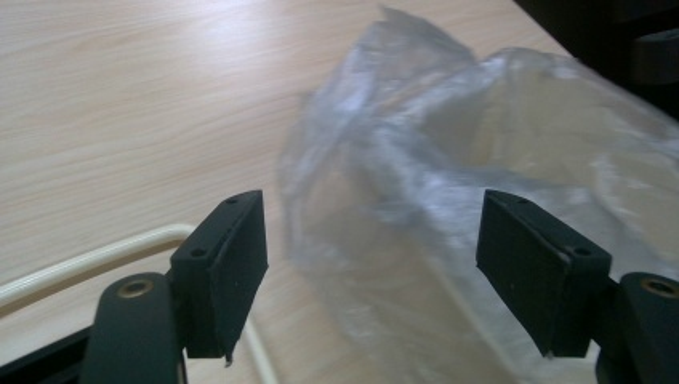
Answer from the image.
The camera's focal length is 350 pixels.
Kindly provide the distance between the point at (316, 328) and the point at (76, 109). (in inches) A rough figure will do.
10
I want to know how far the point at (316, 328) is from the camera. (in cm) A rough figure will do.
24
